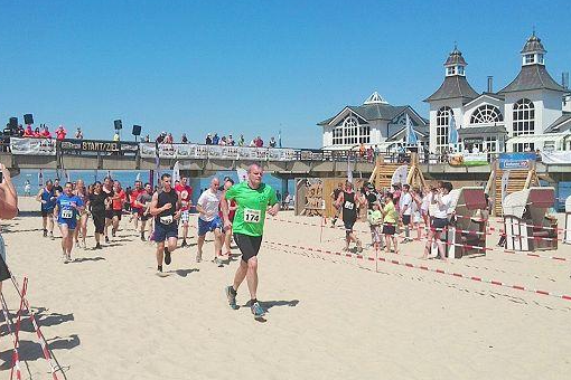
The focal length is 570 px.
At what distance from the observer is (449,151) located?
4535 cm

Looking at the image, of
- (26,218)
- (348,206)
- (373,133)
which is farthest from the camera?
(373,133)

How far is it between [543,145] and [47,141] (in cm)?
3441

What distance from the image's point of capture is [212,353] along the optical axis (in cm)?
546

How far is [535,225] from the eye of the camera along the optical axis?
13931 millimetres

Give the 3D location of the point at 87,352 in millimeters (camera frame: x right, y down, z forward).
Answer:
(-1871, 1542, 5389)

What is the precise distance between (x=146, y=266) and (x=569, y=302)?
712 centimetres

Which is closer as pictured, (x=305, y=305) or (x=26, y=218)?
(x=305, y=305)

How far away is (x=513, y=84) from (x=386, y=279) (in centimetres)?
4253

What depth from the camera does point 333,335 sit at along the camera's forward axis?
20.2ft

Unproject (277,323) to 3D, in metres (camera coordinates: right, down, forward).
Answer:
(-0.10, 1.55, 6.61)

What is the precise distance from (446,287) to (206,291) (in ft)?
12.1

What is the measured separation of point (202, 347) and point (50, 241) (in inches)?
415

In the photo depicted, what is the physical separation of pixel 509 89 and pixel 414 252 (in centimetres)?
3777

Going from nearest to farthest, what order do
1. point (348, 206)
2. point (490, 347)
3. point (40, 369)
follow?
point (40, 369) → point (490, 347) → point (348, 206)

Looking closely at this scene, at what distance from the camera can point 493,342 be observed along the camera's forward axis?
6.03m

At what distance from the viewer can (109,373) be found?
191 inches

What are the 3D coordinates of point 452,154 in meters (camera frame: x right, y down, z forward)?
(10.72, -2.26, 36.56)

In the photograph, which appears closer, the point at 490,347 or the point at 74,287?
the point at 490,347

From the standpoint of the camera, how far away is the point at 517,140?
145 feet

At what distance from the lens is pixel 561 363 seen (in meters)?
5.40

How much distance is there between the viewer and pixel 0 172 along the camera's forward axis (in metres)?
5.56

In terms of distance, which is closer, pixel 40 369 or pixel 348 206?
pixel 40 369
